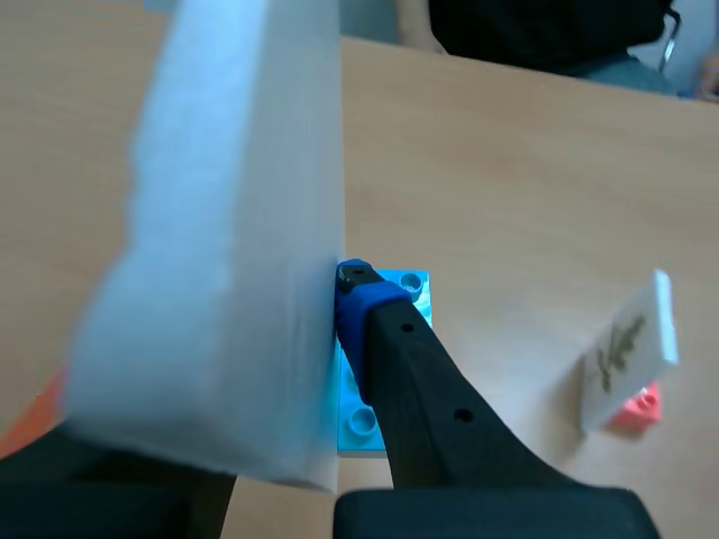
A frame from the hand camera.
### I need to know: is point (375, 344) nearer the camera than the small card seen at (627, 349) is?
Yes.

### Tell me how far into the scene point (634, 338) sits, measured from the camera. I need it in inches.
9.3 inches.

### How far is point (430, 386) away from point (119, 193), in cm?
About 39.9 centimeters apart.

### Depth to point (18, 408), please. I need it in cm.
Somewhere near 27.1 centimeters.

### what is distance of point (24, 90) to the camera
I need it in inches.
Point (24, 90) sits about 19.0 inches away.

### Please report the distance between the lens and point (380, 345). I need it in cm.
Roughly 9.4 centimeters from the viewpoint.

